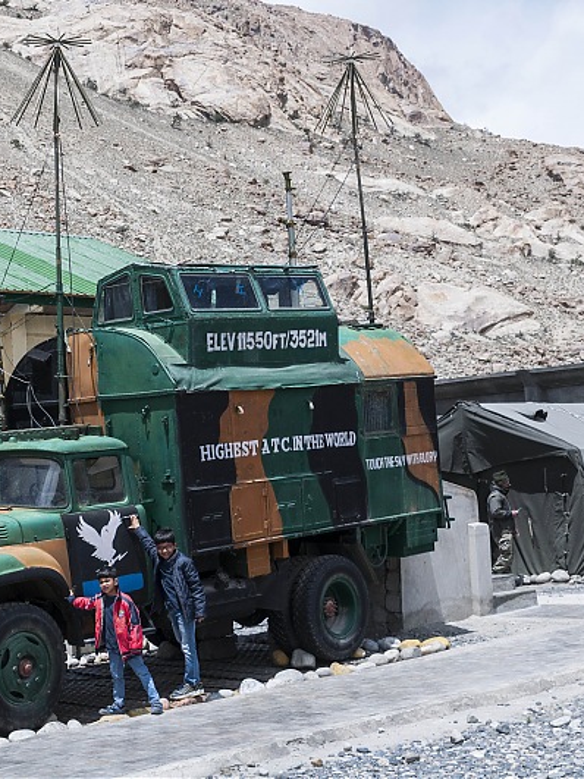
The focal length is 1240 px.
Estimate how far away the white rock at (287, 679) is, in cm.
1239.1
